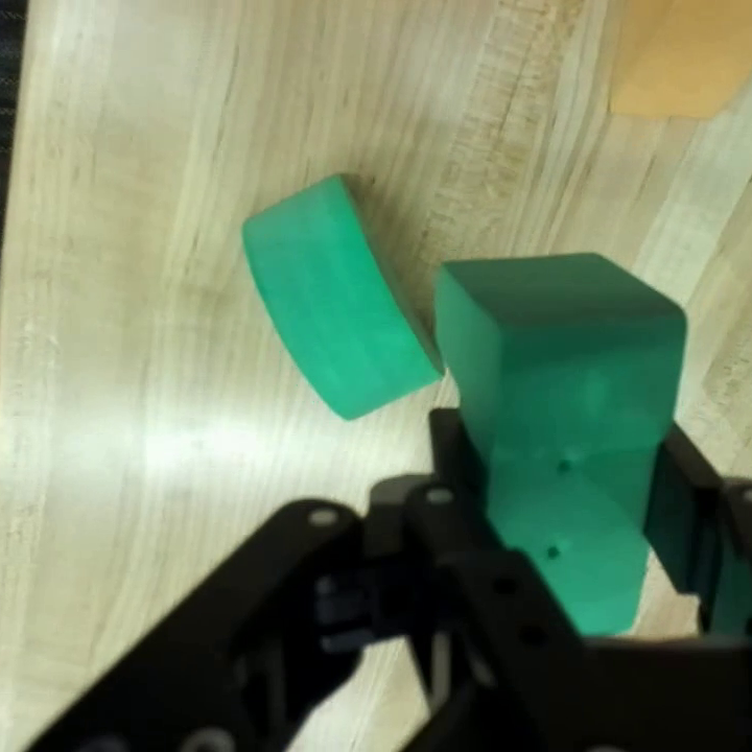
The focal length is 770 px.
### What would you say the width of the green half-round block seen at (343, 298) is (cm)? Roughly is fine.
Approx. 4 centimetres

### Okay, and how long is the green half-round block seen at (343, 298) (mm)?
Approx. 74 millimetres

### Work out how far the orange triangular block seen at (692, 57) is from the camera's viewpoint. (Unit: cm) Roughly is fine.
Approx. 23 centimetres

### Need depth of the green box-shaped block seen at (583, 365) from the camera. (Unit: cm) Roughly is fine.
Approx. 14 centimetres

